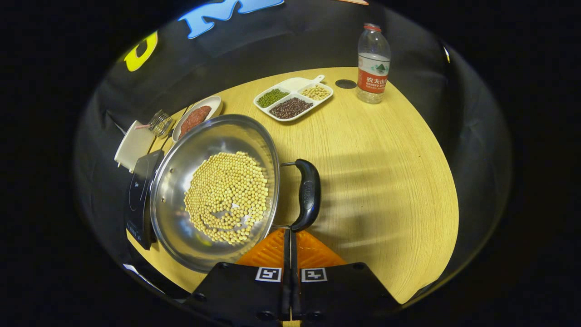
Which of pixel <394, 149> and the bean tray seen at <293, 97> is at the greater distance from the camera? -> The bean tray seen at <293, 97> sits farther back.
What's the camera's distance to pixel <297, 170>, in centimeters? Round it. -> The camera is 22 cm from pixel <297, 170>.
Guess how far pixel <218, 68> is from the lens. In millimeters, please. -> The camera is 373 mm from pixel <218, 68>.
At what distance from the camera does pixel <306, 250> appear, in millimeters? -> I'd say 95 mm.
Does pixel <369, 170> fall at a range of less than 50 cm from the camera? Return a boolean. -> true
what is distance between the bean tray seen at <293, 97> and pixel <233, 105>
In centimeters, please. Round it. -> Best guess: 20 cm.
